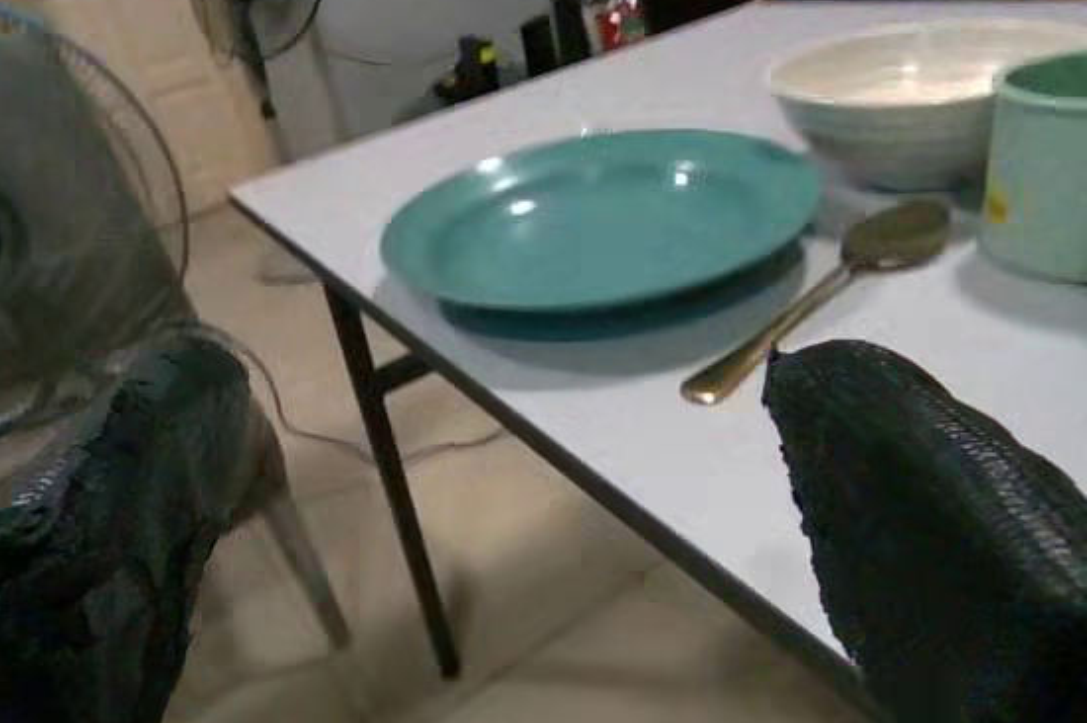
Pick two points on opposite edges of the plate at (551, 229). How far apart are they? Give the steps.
Physical span: about 21.8 cm
Endpoints: (385, 257), (819, 185)
Apparent span = sqrt((819 - 385)^2 + (257 - 185)^2) = 440 px
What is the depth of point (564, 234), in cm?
45.7
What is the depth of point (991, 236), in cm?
35.4
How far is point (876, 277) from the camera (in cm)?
36.4
